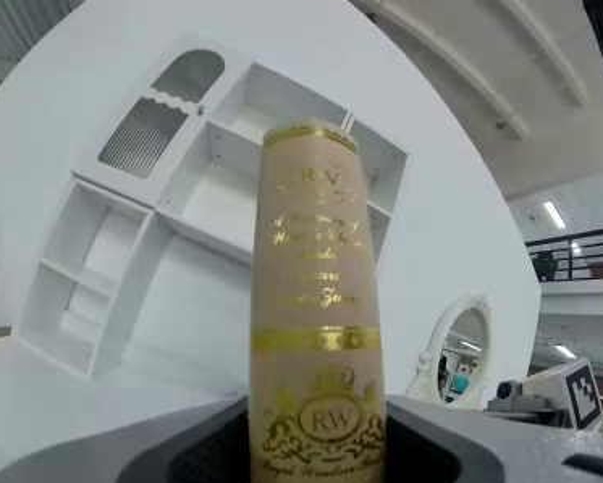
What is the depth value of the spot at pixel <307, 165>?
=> Approximately 0.111 meters.
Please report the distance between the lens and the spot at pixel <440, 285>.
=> Approximately 1.158 meters.
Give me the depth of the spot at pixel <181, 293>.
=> Approximately 0.791 meters.
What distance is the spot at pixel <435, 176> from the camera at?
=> Approximately 1.298 meters.
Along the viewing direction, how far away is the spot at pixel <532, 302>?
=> Approximately 1.492 meters.
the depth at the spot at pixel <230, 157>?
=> Approximately 0.859 meters.
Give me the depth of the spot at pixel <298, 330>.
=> Approximately 0.081 meters.
